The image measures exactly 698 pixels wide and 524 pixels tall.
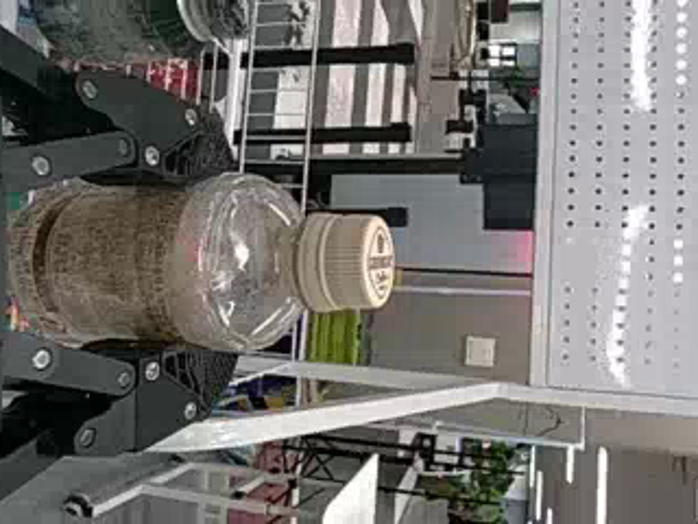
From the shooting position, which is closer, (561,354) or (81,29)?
(81,29)

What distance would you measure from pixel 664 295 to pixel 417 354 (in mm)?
1715

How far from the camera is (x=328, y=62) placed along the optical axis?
1812mm

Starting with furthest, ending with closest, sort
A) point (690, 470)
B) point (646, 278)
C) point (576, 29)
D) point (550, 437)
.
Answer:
point (690, 470)
point (550, 437)
point (576, 29)
point (646, 278)

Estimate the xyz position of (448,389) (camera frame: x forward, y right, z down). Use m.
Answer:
(0.393, 0.084, 0.108)

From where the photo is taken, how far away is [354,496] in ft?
4.86

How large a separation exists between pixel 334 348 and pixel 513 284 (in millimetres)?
819

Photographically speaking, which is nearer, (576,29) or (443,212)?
(576,29)

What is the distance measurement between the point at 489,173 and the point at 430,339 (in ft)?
3.09

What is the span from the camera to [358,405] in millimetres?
329

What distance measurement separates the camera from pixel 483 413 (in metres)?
1.91

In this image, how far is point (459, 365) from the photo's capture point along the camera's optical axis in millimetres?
2013

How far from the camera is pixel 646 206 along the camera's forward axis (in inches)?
16.39

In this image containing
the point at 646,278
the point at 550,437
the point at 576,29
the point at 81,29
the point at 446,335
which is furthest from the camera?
the point at 446,335

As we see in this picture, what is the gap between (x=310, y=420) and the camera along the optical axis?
301 millimetres

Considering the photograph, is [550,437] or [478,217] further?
[478,217]

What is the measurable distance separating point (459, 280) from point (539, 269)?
1.67 metres

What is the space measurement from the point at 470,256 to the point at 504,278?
0.591ft

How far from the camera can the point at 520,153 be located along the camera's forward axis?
4.397ft

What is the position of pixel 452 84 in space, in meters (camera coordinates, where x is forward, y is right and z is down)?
(6.703, 1.503, -2.573)

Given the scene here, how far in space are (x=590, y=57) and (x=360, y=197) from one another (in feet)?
5.99

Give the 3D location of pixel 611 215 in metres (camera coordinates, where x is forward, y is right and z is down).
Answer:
(0.424, 0.250, -0.045)

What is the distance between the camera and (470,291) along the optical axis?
1.80 metres
